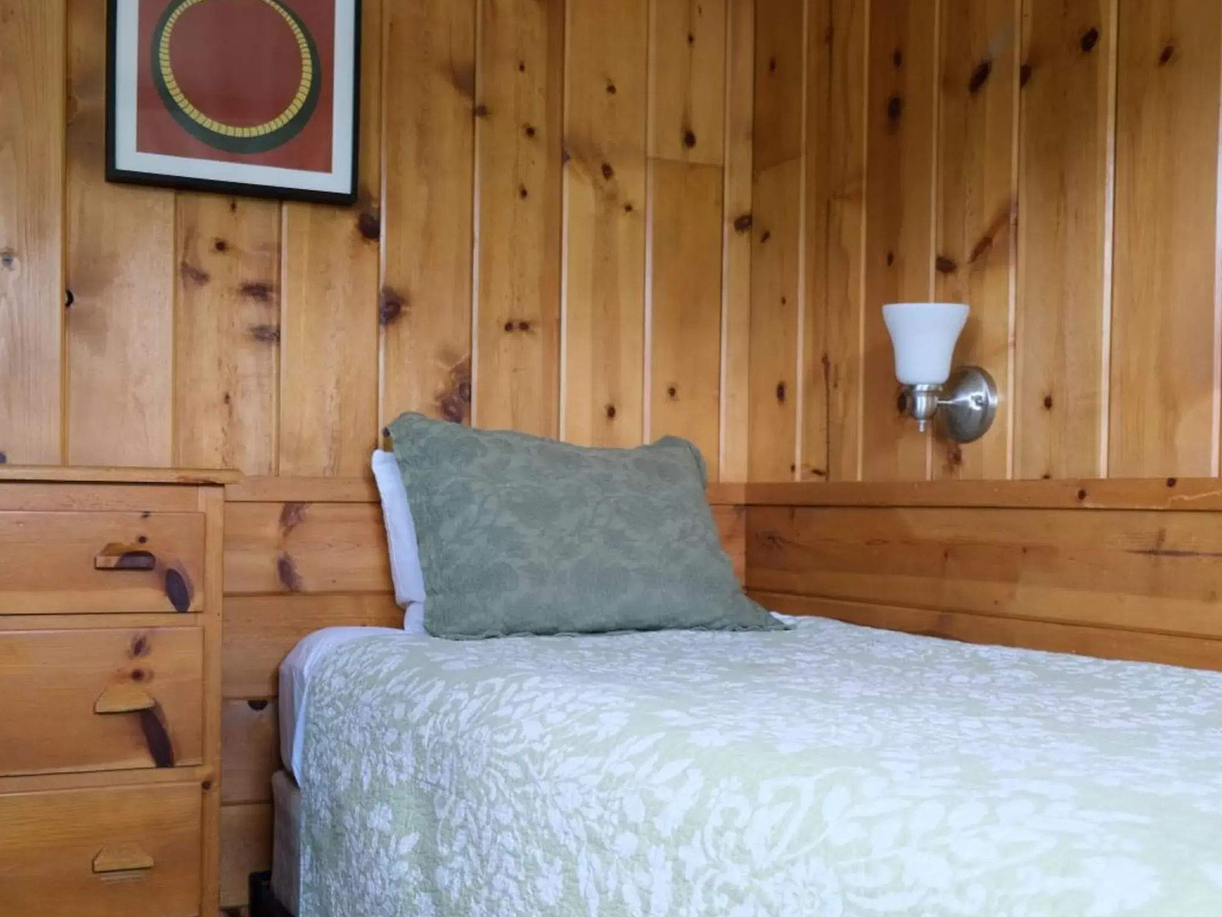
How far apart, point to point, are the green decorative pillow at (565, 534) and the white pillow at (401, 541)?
Roughly 29.8 centimetres
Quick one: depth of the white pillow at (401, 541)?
Roughly 275.9 centimetres
